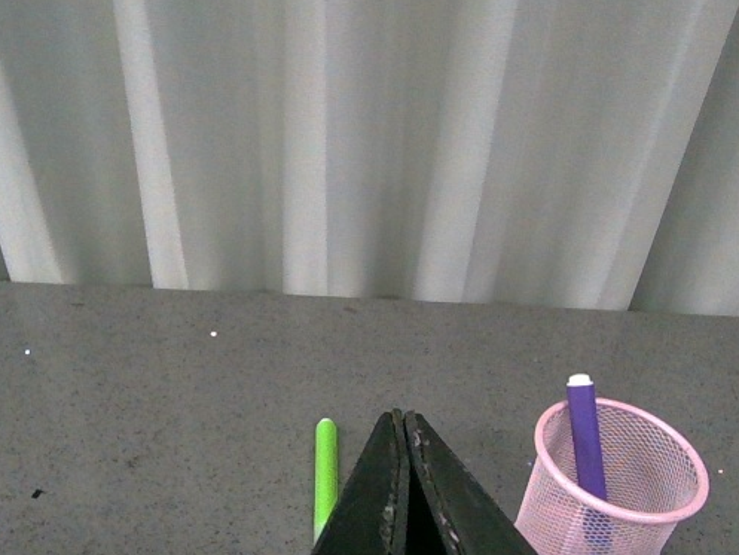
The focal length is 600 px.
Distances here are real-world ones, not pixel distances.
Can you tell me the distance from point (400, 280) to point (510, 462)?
0.934 ft

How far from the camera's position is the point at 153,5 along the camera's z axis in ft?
1.608

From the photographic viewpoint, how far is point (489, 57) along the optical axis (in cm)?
52.9

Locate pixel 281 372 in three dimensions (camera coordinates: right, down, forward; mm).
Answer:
(-79, 85, 526)

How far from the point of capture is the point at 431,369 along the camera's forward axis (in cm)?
54.8

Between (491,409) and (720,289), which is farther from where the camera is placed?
(720,289)

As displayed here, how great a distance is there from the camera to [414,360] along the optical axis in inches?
21.97

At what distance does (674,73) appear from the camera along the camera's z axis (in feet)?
1.758

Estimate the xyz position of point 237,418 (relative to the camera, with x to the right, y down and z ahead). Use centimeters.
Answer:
(-10.7, 11.4, 46.9)

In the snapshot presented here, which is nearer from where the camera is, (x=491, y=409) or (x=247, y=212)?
(x=491, y=409)

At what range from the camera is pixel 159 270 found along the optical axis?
634 mm

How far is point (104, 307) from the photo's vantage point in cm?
60.2

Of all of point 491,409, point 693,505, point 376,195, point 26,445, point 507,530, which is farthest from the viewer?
point 376,195

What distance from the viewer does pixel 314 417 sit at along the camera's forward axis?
0.477m

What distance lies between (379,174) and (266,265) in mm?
173

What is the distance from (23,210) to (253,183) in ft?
0.766

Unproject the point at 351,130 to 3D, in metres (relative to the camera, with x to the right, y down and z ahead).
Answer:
(-0.017, -0.137, 0.564)

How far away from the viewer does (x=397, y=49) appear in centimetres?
56.0

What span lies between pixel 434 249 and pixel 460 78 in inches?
6.88

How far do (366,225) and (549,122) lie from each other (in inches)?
8.21

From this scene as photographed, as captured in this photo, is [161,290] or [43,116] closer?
[43,116]

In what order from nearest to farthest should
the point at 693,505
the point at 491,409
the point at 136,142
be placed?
the point at 693,505 < the point at 491,409 < the point at 136,142

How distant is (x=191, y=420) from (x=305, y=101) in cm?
29.8
